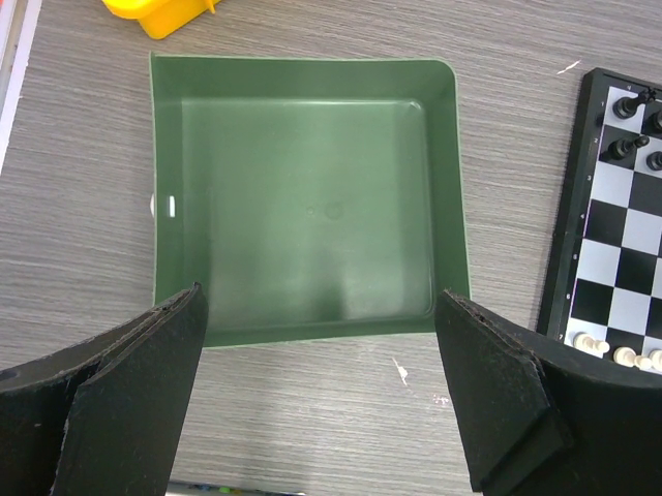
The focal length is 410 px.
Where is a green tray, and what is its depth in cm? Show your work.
Location: (310, 64)
Opposite edges: (154, 200), (461, 196)
Size in pixels = sqrt((461 - 154)**2 + (200 - 196)**2) = 307 px
Physical size ~ 19.5 cm
Distance from the camera = focal length * physical size / size in pixels = 410 * 19.5 / 307 = 26.0 cm
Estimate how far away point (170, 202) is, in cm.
26.5
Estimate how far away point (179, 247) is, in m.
0.284
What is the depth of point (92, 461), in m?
0.074
